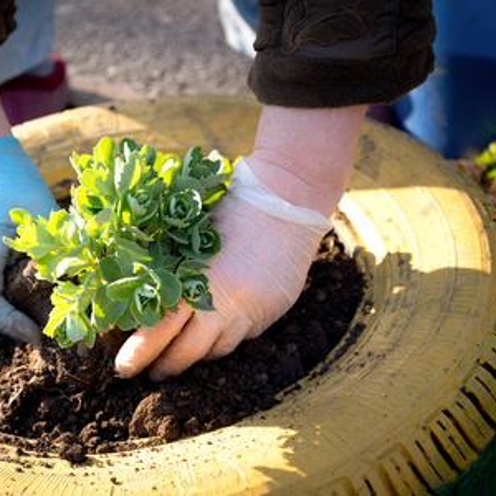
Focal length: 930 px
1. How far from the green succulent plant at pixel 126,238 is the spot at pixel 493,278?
The distance separating the spot at pixel 493,278 and the green succulent plant at pixel 126,238 is roughly 27.8cm.
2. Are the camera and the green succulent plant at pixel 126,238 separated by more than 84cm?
no
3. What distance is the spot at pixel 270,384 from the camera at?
The range from the camera to the spot at pixel 270,384 is 67.3cm.
